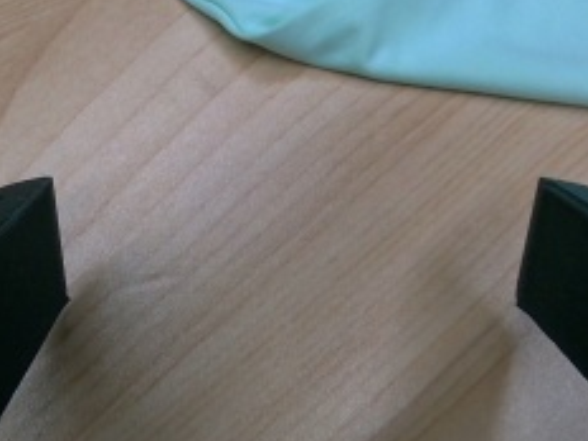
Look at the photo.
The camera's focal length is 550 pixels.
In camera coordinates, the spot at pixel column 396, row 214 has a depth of 11.5 cm.
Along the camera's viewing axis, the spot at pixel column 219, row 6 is 13.0 cm out.
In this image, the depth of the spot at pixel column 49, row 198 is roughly 8.4 cm.
